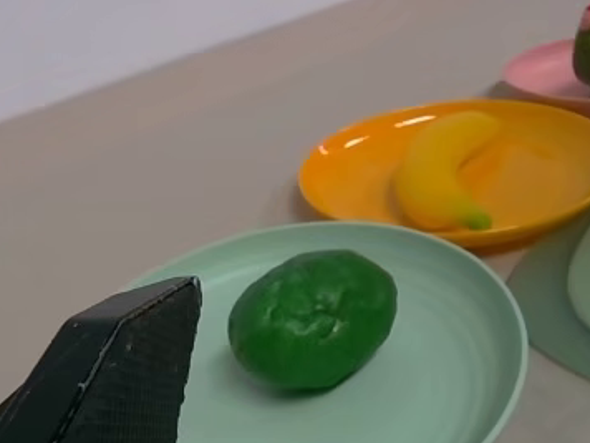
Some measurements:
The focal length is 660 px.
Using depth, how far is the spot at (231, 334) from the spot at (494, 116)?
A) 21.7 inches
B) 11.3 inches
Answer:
B) 11.3 inches
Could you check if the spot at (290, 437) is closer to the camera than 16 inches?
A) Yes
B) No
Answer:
A) Yes
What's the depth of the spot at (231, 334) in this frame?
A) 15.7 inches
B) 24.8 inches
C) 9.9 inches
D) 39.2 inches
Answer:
C) 9.9 inches
